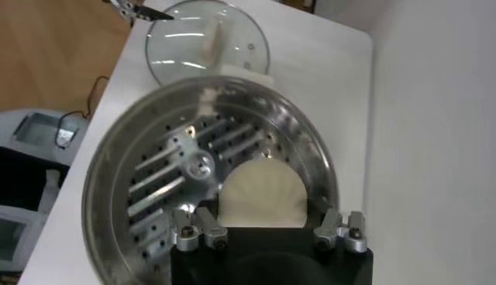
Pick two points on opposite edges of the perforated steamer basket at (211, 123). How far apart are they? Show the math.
Physical span ≈ 29.0 cm
Edges: (83, 222), (308, 120)
Span in the image = √((308 − 83)² + (222 − 120)²) = 247 px
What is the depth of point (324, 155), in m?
0.329
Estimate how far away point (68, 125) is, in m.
1.017
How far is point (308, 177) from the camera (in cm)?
36.8
